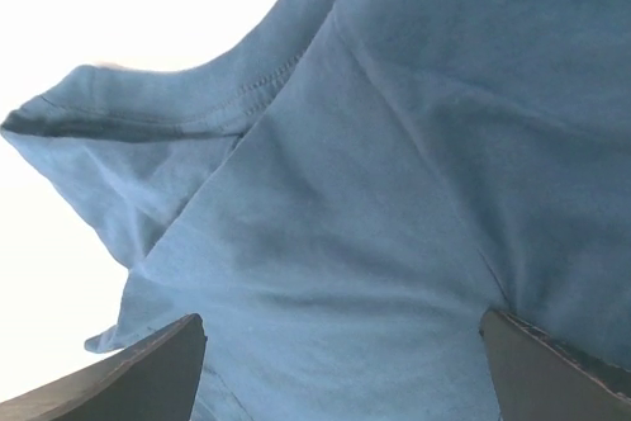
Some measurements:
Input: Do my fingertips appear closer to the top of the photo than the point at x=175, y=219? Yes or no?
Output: No.
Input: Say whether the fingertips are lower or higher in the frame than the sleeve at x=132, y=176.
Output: The fingertips are lower in the frame.
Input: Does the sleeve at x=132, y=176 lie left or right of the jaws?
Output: My answer: left.
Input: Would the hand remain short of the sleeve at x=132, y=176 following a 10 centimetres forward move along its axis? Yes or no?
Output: no
